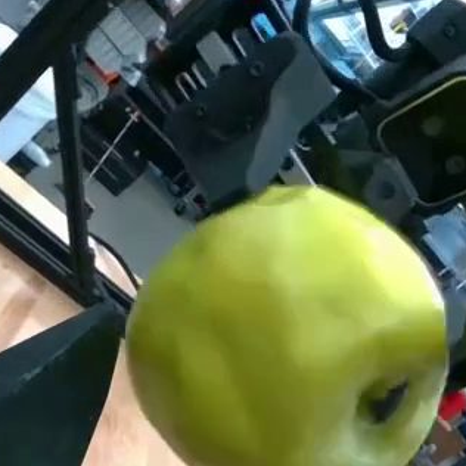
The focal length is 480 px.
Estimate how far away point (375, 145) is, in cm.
20.4
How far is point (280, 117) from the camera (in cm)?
14.6
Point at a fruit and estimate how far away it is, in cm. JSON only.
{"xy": [288, 317], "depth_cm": 8.8}
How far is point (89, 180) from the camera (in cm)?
318.7
